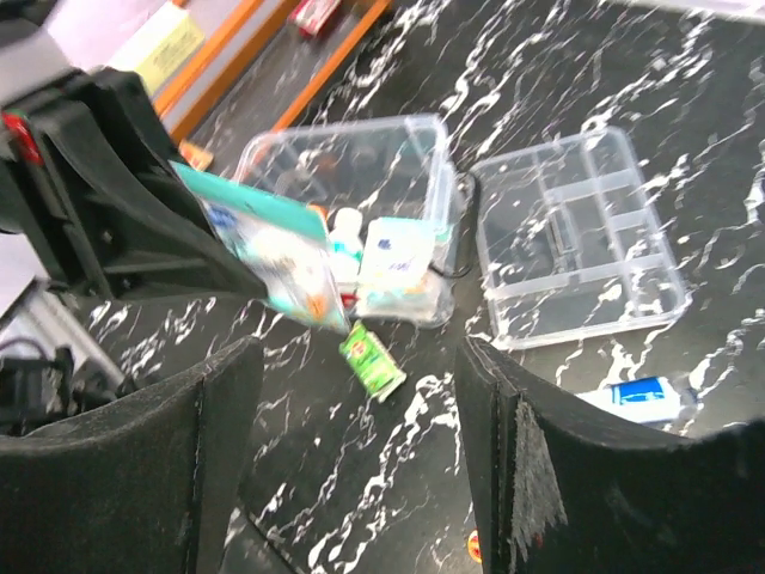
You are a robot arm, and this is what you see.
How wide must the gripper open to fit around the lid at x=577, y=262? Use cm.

16.3 cm

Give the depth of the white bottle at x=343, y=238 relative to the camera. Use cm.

49.6 cm

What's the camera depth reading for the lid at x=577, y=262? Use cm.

44.2 cm

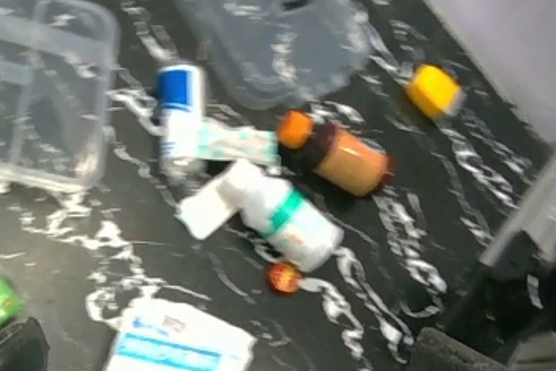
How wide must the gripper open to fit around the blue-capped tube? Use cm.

3.3 cm

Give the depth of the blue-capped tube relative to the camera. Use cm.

48.2 cm

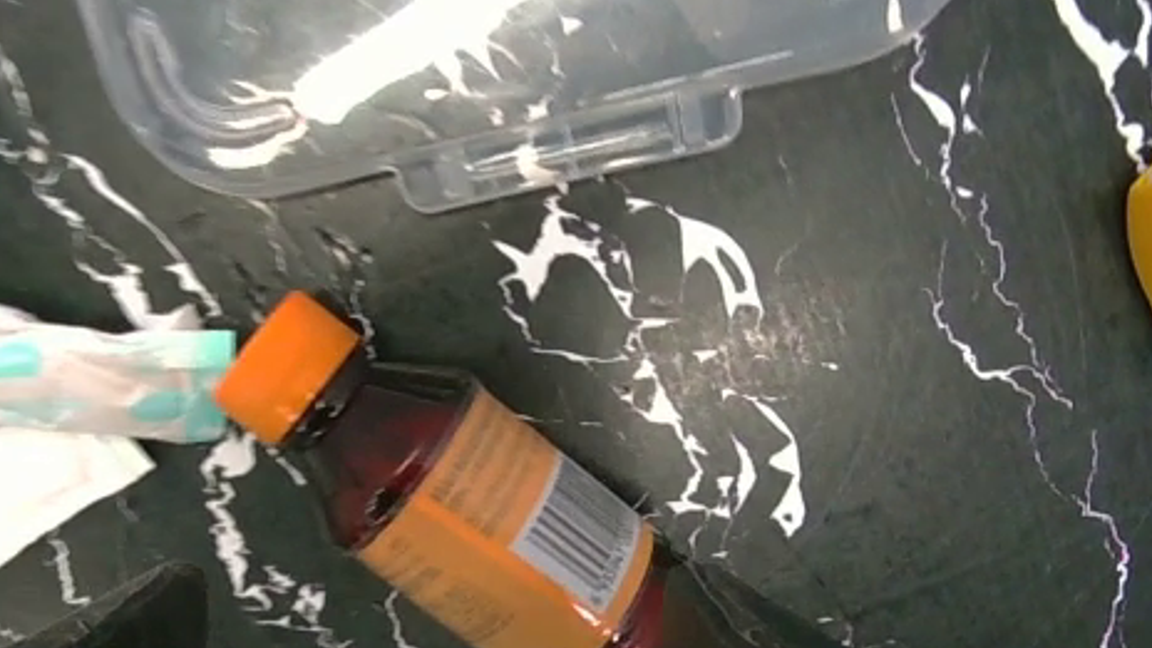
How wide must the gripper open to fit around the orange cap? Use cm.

1.7 cm

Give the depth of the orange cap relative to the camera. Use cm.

18.3 cm

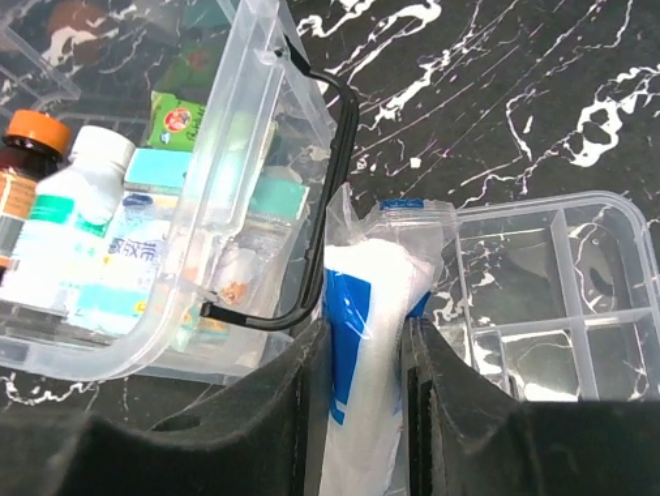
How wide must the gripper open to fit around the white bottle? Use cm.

3.6 cm

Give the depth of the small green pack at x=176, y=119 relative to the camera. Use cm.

27.8 cm

